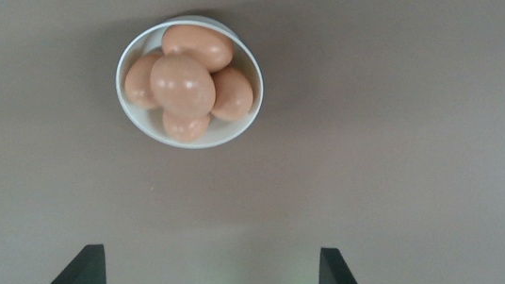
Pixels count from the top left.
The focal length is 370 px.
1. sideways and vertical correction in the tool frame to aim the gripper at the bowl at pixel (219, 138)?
Shift 0.6 cm left and 2.6 cm up.
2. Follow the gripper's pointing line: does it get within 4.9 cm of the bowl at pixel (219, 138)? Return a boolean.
true
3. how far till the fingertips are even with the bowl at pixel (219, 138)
Around 17.0 cm forward.
